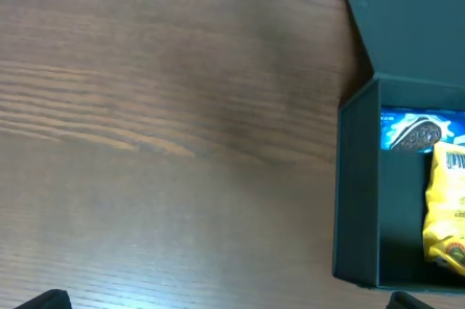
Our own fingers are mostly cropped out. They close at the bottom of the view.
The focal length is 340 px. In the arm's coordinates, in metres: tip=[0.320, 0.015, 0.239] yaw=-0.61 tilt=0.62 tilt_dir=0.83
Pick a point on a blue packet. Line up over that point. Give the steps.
Blue packet: at (414, 128)
Where the gripper would land: (200, 260)
Offset right in the image ≈ 0.202 m
Offset up in the image ≈ 0.127 m
Image right, in the arm's axes = (cos(yaw), sin(yaw)) = (cos(-0.61), sin(-0.61)) = (0.820, -0.573)
Image up, in the arm's axes = (-sin(yaw), cos(yaw)) = (0.573, 0.820)
Move = offset right × image right + offset up × image up = 0.202 × (0.820, -0.573) + 0.127 × (0.573, 0.820) = (0.238, -0.012) m
Goal = tip + move = (0.320, 0.015) + (0.238, -0.012) = (0.558, 0.003) m
Distance to move = √(0.238² + (-0.012)²) = 0.238 m
Lined up already (within 0.02 m)? 0.238 ≥ 0.02, so no
